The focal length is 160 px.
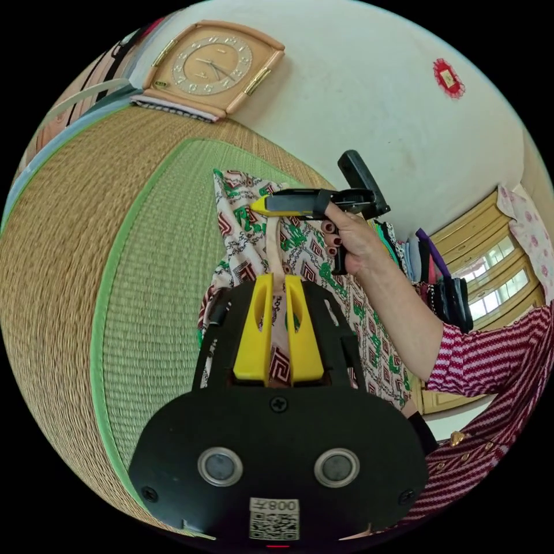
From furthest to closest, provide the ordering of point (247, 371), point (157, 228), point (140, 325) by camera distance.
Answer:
point (157, 228) > point (140, 325) > point (247, 371)

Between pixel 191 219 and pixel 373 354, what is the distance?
50.6 cm

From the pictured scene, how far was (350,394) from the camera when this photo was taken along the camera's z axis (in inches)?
1.91

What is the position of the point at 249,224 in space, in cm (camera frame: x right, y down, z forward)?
(-5.6, -10.2, 27.2)

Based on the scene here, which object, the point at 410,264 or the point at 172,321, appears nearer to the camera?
the point at 172,321

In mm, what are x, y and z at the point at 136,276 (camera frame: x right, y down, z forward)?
(-167, -7, 143)

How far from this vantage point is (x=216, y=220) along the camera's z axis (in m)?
0.246

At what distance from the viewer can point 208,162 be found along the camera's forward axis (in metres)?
0.296

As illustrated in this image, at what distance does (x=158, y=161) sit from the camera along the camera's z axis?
0.211 metres

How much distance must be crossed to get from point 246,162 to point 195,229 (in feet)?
1.070

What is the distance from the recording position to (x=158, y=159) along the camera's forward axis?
0.211m

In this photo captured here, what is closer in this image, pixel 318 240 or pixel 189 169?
pixel 189 169

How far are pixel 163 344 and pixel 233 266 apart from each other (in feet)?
0.429

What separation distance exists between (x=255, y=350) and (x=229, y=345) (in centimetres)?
1.3

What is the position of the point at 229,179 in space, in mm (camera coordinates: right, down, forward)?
(-109, -223, 298)

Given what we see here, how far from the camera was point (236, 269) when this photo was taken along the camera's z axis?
0.215m

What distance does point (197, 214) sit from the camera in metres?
0.227

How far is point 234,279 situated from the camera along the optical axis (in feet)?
0.685

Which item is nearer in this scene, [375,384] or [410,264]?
[375,384]

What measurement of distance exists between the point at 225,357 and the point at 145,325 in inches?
5.34

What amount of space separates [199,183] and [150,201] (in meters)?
0.107

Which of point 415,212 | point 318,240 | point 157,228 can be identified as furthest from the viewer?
point 415,212

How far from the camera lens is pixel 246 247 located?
0.776ft
